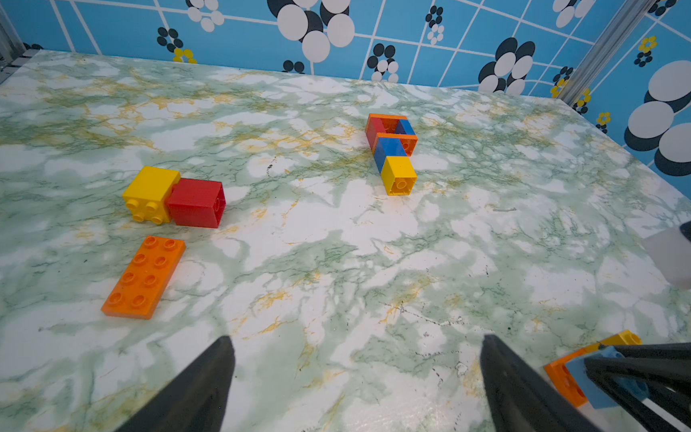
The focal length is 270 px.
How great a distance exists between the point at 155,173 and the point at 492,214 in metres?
0.409

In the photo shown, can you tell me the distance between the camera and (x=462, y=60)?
624mm

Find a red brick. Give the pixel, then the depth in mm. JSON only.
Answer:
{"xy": [198, 202], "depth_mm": 259}

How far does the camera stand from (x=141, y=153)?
1.058 feet

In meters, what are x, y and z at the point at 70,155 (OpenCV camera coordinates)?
(-0.304, -0.063, 0.301)

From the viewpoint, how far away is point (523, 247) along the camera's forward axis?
345 millimetres

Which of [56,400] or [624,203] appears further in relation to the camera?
[624,203]

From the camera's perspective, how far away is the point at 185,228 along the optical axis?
0.275 meters

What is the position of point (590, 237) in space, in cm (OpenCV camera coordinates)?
(35.3, 2.9, 38.2)

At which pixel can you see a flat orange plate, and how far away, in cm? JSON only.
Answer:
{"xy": [144, 277], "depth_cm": 23.0}

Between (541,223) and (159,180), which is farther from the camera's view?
(541,223)

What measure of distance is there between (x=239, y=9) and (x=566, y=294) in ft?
2.083

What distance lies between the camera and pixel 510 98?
2.151 feet

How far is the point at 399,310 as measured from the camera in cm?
26.3

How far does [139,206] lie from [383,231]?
24.7cm

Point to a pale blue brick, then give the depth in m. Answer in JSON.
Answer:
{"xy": [594, 387], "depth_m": 0.219}

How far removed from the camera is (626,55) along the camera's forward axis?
2.100 ft

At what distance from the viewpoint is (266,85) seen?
47.2 centimetres

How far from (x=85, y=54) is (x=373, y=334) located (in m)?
0.586

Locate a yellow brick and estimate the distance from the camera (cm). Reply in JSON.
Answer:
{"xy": [150, 193], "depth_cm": 25.4}

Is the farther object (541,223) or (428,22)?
(428,22)
